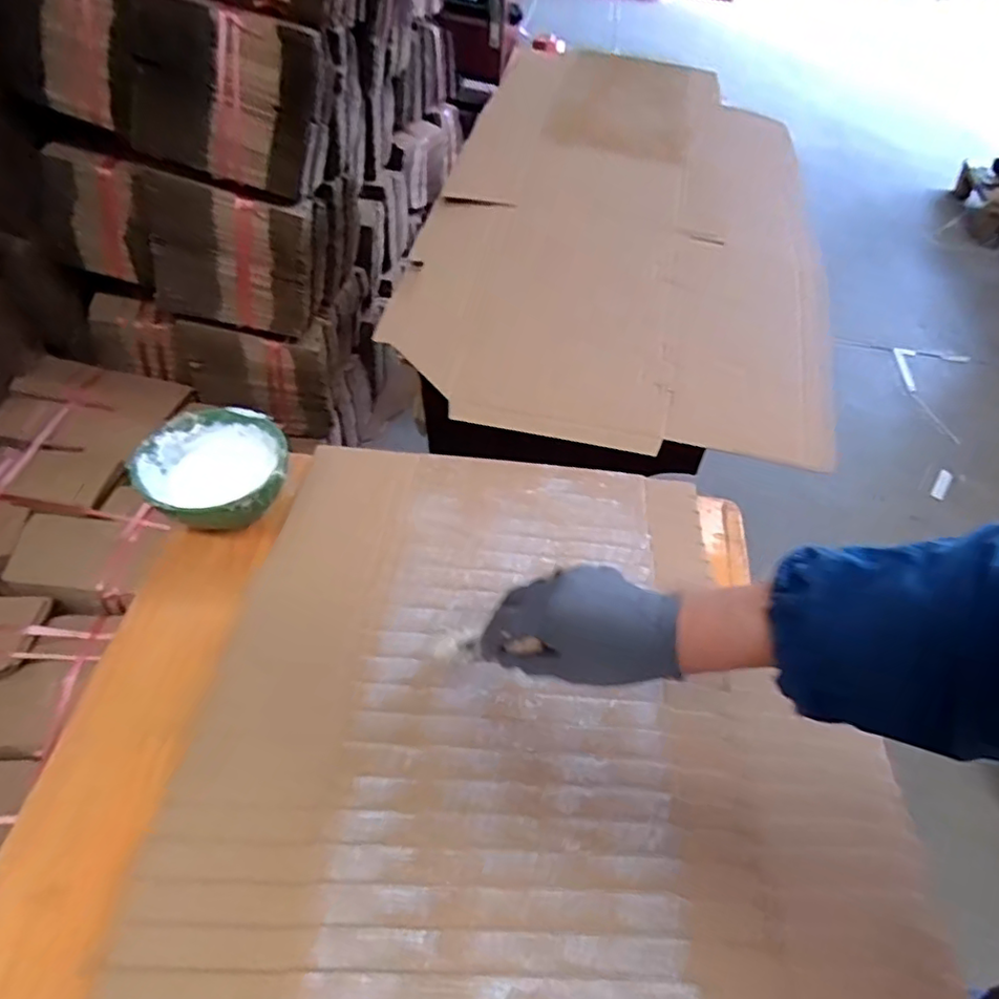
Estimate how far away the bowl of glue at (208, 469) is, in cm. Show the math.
Edge pixels: (126, 465), (288, 465)
Actual size ≈ 15.8 cm
Size in pixels = 288 - 126 = 162 px
Focal length ≈ 630 px
Distance = focal length * actual size / size in pixels = 630 * 15.8 / 162 = 61.4 cm
